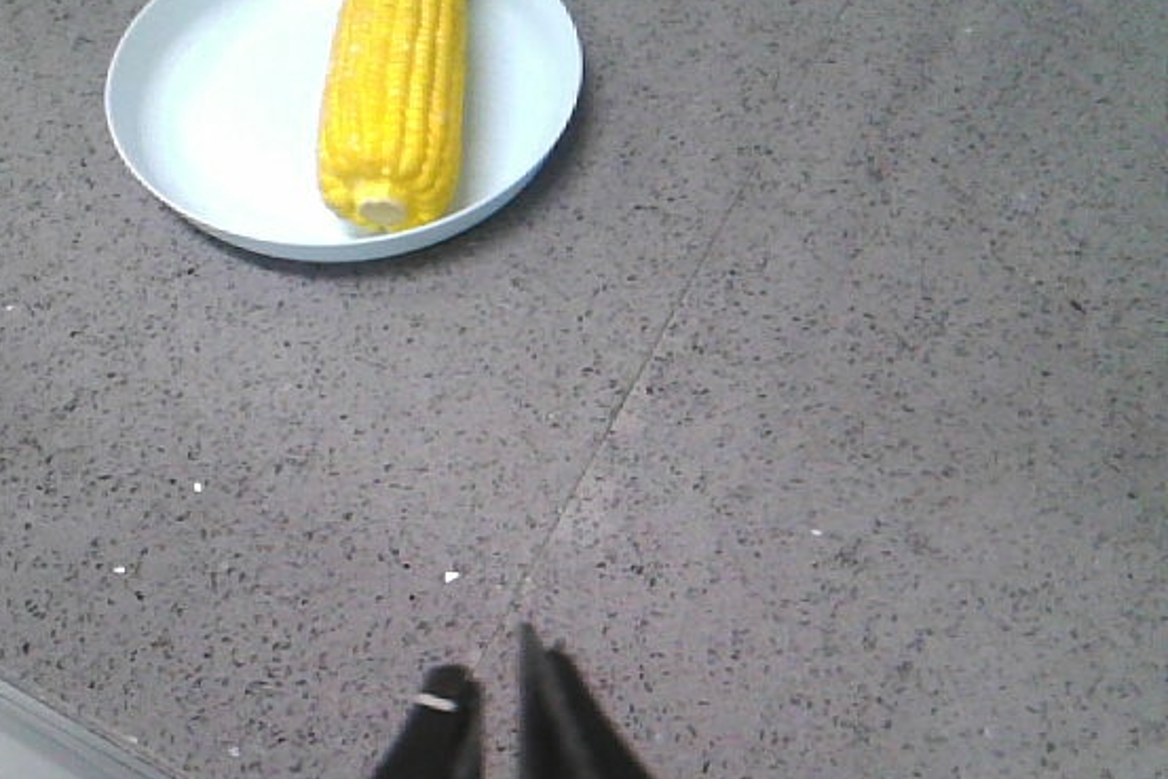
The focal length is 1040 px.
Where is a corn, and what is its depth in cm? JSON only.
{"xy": [391, 125], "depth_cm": 35.4}
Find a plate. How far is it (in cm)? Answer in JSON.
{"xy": [218, 68], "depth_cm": 43.4}
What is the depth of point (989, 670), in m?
0.30
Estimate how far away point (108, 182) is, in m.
0.41
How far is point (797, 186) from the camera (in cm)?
39.6
